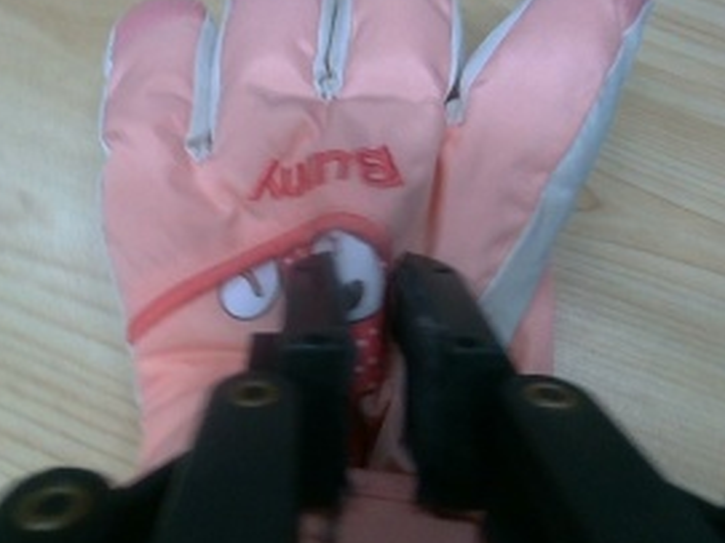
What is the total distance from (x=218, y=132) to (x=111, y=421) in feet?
0.208

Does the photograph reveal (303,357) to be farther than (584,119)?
No

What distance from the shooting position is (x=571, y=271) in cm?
14.7

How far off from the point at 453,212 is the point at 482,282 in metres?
0.015

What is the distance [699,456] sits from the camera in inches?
5.22

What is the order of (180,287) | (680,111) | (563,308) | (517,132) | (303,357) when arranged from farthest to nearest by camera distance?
(680,111)
(563,308)
(517,132)
(180,287)
(303,357)

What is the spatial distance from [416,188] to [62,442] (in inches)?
3.44

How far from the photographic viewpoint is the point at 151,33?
11.8 centimetres

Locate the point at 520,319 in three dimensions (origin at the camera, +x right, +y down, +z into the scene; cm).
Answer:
(3.0, 0.9, 11.5)

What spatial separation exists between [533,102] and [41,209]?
0.374 ft

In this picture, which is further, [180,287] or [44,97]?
[44,97]

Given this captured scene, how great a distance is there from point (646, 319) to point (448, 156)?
66 millimetres

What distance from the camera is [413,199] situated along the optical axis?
0.363 ft

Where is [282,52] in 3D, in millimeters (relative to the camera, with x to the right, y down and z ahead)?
(-16, -43, 114)

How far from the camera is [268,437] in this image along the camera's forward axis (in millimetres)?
63

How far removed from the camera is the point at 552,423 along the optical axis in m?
0.067

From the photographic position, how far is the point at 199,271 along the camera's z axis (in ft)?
0.320

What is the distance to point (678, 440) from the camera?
133mm

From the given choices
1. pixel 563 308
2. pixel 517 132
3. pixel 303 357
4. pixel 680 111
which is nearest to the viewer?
pixel 303 357

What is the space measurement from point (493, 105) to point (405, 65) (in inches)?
0.78

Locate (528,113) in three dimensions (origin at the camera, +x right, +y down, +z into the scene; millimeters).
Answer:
(33, -32, 121)

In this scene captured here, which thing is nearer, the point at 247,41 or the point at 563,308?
the point at 247,41

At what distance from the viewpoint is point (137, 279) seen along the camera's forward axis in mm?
99
